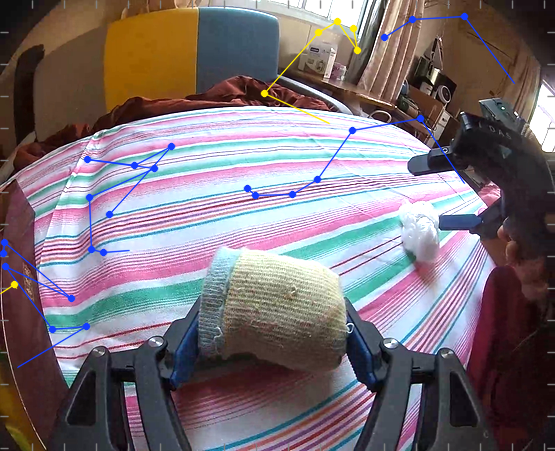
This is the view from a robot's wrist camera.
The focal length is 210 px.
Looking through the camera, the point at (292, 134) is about 30.4 centimetres away.
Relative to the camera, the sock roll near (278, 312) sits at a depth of 8.0 centimetres.
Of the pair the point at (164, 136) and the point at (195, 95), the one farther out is the point at (195, 95).
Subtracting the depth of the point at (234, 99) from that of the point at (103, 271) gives -29.1 centimetres.
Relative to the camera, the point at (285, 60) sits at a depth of 93.9 centimetres.
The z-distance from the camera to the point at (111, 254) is 12.3 centimetres.
